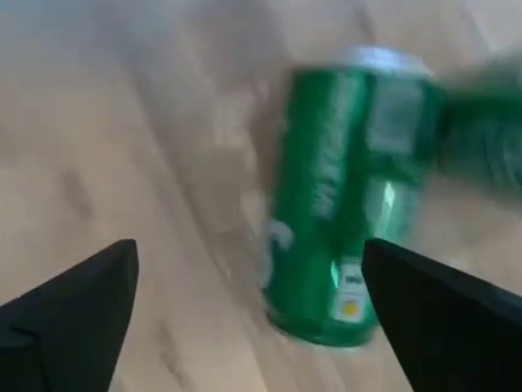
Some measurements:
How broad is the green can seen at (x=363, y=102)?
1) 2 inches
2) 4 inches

1

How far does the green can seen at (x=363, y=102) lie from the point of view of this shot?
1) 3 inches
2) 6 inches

2

